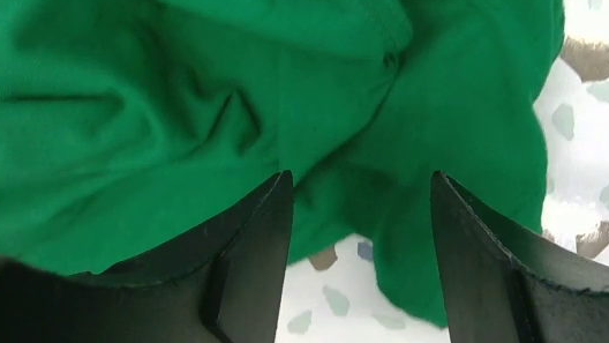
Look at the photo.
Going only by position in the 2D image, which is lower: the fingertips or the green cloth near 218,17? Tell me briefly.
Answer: The fingertips are lower in the 2D image.
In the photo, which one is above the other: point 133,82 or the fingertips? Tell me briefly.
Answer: Point 133,82 appears above the fingertips in the photo.
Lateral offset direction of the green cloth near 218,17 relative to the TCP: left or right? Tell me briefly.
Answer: Looks like left.
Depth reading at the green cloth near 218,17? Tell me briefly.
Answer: The depth is 16.2 cm.
